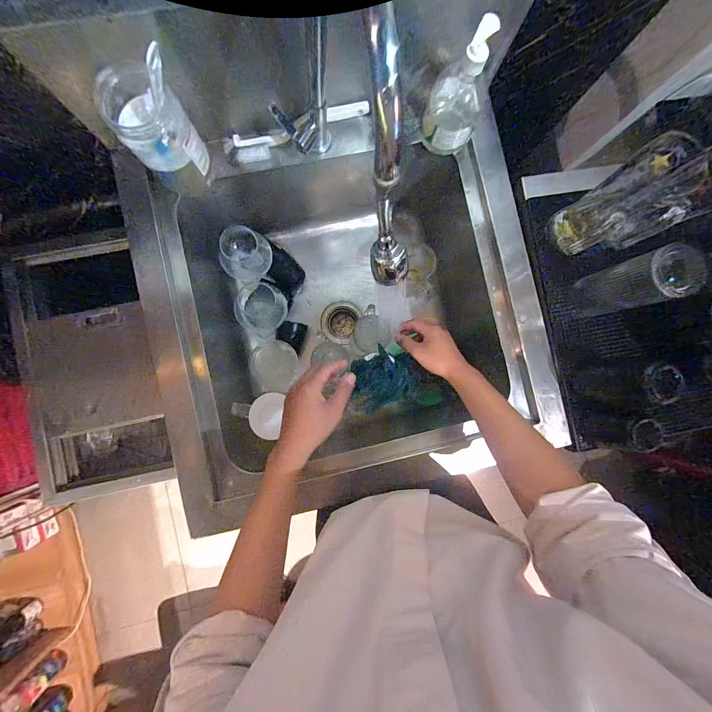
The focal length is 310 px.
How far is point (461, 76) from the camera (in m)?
0.434
